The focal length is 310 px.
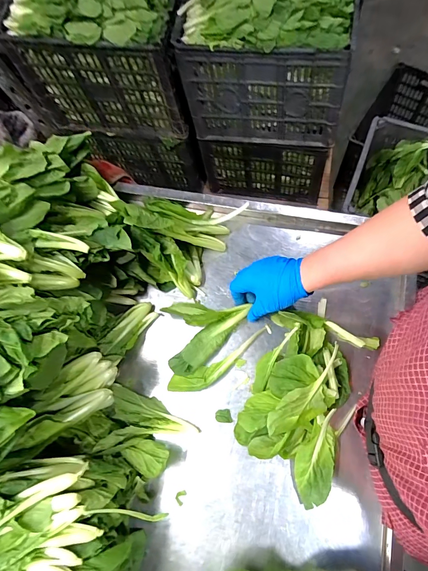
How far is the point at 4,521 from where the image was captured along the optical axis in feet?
1.082

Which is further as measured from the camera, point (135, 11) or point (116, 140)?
point (116, 140)

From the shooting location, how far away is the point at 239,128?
1136 mm

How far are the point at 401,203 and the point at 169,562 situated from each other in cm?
57.8

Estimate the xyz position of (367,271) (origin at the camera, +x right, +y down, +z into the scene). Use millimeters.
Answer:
(202, -15, 386)

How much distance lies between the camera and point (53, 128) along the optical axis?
0.575 metres

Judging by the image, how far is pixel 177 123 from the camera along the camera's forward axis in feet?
3.851

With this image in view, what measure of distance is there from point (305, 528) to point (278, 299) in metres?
0.336

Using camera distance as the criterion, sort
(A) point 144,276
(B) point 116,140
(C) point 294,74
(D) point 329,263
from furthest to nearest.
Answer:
(B) point 116,140 → (C) point 294,74 → (A) point 144,276 → (D) point 329,263

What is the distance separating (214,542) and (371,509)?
0.235 metres

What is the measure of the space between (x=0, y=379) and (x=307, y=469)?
392 mm

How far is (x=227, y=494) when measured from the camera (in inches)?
16.68

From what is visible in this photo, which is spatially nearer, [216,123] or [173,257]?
[173,257]

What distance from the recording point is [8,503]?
336 mm

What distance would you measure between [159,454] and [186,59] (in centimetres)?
101.2

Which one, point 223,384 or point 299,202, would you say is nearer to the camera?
point 223,384

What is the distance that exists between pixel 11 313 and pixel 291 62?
92.0 centimetres

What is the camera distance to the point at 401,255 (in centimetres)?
35.5

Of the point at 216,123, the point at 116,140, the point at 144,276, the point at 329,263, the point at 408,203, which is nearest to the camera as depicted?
the point at 408,203

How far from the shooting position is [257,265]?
47.5 centimetres

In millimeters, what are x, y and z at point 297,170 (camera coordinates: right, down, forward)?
(336, -424, 1242)

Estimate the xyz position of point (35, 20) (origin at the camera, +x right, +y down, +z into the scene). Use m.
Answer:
(-0.448, -0.673, 1.020)

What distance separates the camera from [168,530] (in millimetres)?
421
